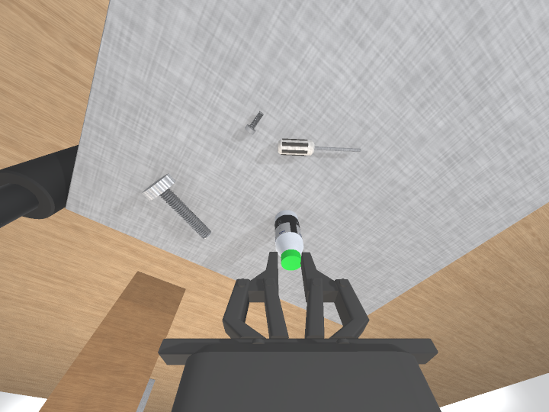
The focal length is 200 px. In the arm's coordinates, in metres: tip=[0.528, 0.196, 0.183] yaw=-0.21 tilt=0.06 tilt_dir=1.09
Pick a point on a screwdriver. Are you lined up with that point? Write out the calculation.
Screwdriver: pixel (305, 147)
Going straight down, the gripper lands at: (277, 158)
Offset right in the image: about 0.039 m
Offset up in the image: about 0.023 m
Image right, in the arm's axes = (cos(yaw), sin(yaw)) = (cos(-0.21), sin(-0.21)) = (0.978, -0.208)
Image up, in the arm's axes = (-sin(yaw), cos(yaw)) = (0.208, 0.978)
Move = offset right * image right + offset up * image up = 0.039 * (0.978, -0.208) + 0.023 * (0.208, 0.978) = (0.043, 0.014) m
Goal = tip + move = (0.528, 0.196) + (0.043, 0.014) = (0.571, 0.210) m
Length of the move = sqrt(0.043^2 + 0.014^2) = 0.045 m
Lined up (within 0.02 m)? 0.045 >= 0.02, so no
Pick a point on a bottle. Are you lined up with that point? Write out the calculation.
Bottle: pixel (288, 239)
Going straight down, the gripper lands at: (277, 158)
Offset right in the image: about 0.015 m
Offset up in the image: about -0.100 m
Image right, in the arm's axes = (cos(yaw), sin(yaw)) = (cos(-0.21), sin(-0.21)) = (0.978, -0.208)
Image up, in the arm's axes = (-sin(yaw), cos(yaw)) = (0.208, 0.978)
Move = offset right * image right + offset up * image up = 0.015 * (0.978, -0.208) + (-0.100) * (0.208, 0.978) = (-0.006, -0.101) m
Goal = tip + move = (0.528, 0.196) + (-0.006, -0.101) = (0.522, 0.095) m
Length of the move = sqrt((-0.006)^2 + (-0.101)^2) = 0.101 m
Lined up (within 0.02 m)? 0.101 >= 0.02, so no
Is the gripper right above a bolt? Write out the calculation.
Bolt: pixel (254, 123)
Going straight down, the gripper lands at: (277, 158)
Offset right in the image: about -0.034 m
Offset up in the image: about 0.053 m
Image right, in the arm's axes = (cos(yaw), sin(yaw)) = (cos(-0.21), sin(-0.21)) = (0.978, -0.208)
Image up, in the arm's axes = (-sin(yaw), cos(yaw)) = (0.208, 0.978)
Move = offset right * image right + offset up * image up = -0.034 * (0.978, -0.208) + 0.053 * (0.208, 0.978) = (-0.022, 0.059) m
Goal = tip + move = (0.528, 0.196) + (-0.022, 0.059) = (0.506, 0.255) m
Length of the move = sqrt((-0.022)^2 + 0.059^2) = 0.063 m
Lined up (within 0.02 m)? 0.063 >= 0.02, so no
